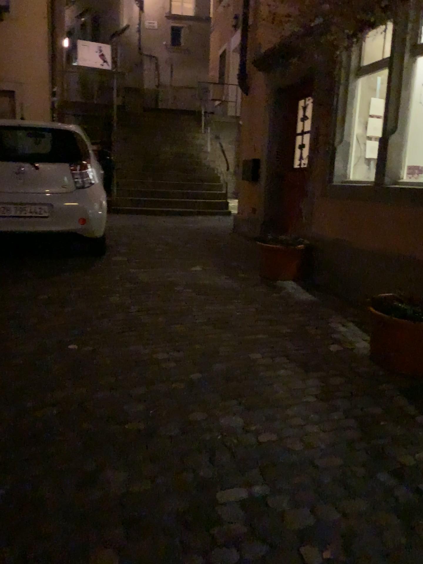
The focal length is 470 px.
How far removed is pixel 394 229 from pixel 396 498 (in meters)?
2.14

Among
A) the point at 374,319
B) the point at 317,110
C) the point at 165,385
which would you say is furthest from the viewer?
the point at 317,110

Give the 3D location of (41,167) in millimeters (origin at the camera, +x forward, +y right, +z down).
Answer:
(4703, -1697, -1090)

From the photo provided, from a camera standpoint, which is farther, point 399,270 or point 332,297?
point 332,297

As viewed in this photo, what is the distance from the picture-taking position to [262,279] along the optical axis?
4570mm

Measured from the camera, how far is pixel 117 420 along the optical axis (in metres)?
2.25

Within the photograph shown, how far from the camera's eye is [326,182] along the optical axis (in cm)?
454

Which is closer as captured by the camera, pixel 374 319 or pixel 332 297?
pixel 374 319

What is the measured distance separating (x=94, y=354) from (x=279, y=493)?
152 cm

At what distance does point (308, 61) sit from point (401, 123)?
124 centimetres

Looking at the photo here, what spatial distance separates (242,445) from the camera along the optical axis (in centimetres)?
209

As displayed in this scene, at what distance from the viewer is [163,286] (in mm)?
4266

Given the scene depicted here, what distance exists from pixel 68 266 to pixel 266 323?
231cm

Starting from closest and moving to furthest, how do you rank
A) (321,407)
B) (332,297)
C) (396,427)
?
1. (396,427)
2. (321,407)
3. (332,297)

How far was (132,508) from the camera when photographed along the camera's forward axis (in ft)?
5.65

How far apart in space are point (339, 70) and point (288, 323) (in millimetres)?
2482

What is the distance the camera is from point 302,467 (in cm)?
196

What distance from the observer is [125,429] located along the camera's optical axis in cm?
218

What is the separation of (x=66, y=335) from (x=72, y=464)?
1391 mm

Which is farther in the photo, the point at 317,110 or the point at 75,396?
the point at 317,110

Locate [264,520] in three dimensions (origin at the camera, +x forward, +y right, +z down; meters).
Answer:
(1.68, 0.19, 0.88)

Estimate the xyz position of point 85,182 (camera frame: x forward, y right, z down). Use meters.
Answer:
(4.88, -1.30, -0.97)

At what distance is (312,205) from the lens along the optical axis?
15.5 ft
